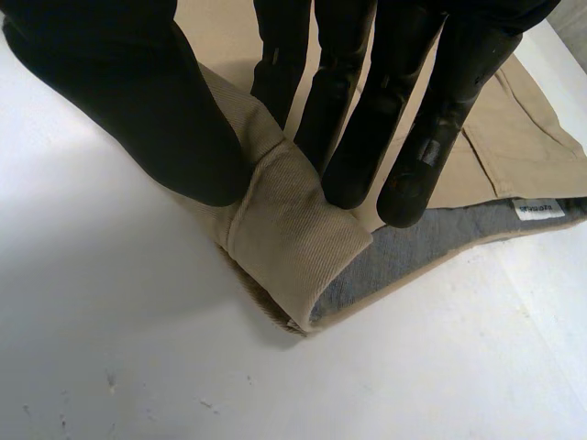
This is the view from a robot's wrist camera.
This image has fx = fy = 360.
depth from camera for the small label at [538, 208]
11.1 inches
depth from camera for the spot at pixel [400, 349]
6.5 inches
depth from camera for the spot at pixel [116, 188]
5.4 inches
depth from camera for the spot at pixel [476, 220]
9.3 inches
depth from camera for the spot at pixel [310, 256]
4.7 inches
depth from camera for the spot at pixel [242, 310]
5.5 inches
